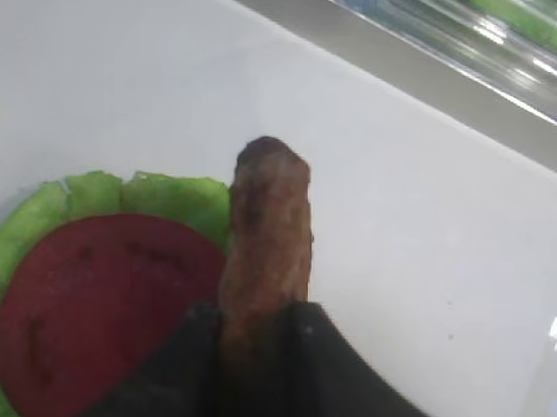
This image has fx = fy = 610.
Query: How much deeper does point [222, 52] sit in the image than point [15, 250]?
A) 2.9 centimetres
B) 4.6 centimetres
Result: B
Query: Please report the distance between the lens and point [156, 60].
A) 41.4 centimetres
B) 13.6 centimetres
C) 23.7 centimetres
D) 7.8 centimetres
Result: C
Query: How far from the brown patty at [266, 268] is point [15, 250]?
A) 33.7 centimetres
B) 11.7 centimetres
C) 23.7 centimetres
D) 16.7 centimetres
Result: B
